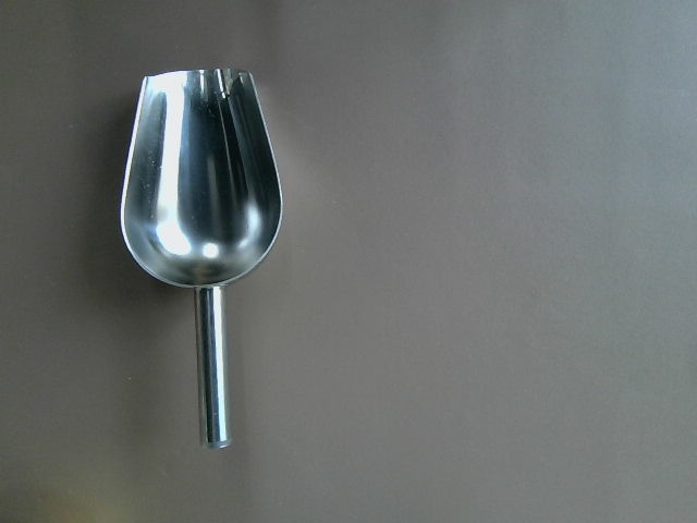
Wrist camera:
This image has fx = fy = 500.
Input: Find the real distance, not the image one, between point column 589, row 401 and point column 206, row 178. Answer in cm. Reply in plain English.
Output: I get 30.6 centimeters.
Input: Point column 40, row 483 — depth, in cm? Reply in plain English.
Output: 35.2 centimeters or so.
Input: Point column 589, row 401: more than 49 centimeters from the lens or not?
Output: no
Input: Quick one: depth of point column 38, row 284, in cm? Reply in plain English.
Output: Approximately 34.4 centimeters.
